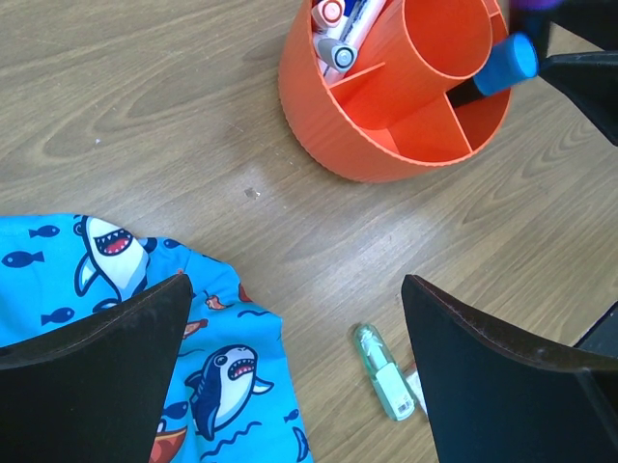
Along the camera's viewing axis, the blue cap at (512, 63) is 21.4 centimetres out.
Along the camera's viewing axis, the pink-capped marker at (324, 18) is 17.2 centimetres out.
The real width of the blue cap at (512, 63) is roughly 2.5 centimetres.
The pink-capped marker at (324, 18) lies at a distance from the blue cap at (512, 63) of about 11.6 centimetres.
